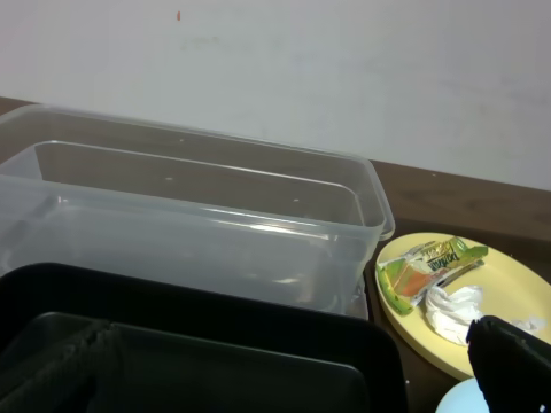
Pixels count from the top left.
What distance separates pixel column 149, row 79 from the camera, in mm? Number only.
587

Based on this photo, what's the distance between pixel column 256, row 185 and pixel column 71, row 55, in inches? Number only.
15.9

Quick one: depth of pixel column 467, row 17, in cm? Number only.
49.8

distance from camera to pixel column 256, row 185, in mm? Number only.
394

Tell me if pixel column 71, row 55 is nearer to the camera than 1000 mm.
yes

